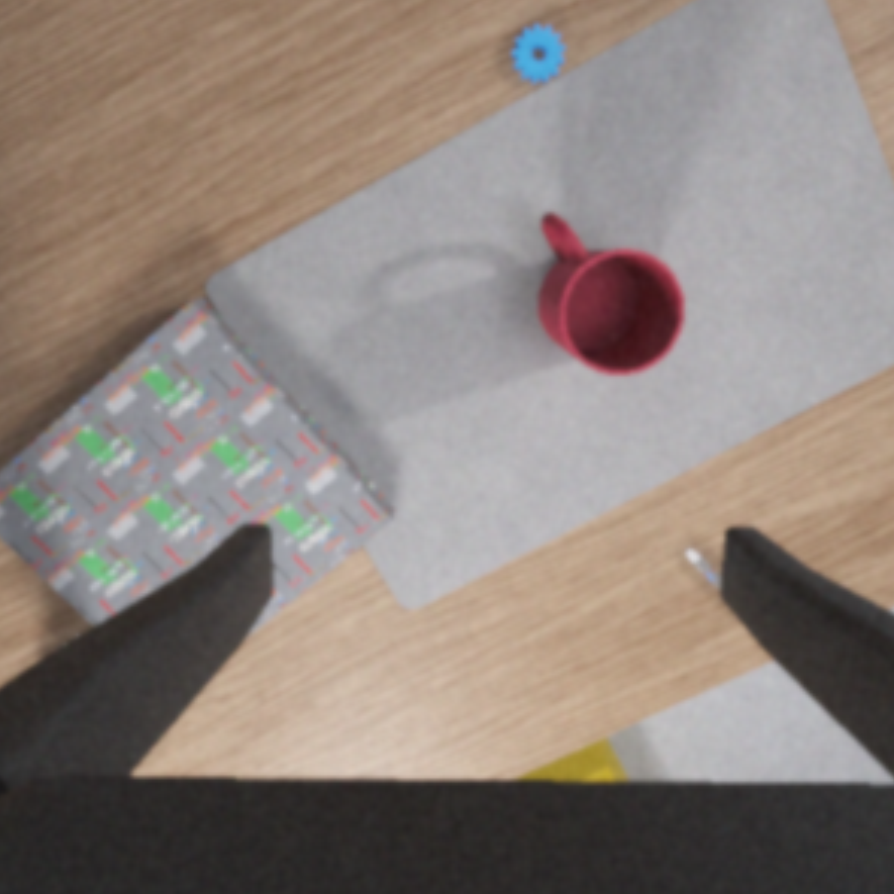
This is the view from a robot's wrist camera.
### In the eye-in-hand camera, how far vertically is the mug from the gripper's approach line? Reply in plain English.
Moving 0.045 m up aligns it.

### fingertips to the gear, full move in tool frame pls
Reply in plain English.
0.048 m right, 0.223 m up and 0.368 m forward to get there.

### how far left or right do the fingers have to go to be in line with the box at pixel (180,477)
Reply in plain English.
Roughly 0.223 m left for the box.

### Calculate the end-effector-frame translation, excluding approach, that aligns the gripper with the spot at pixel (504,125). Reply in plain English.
The move is 0.019 m right and 0.173 m up.

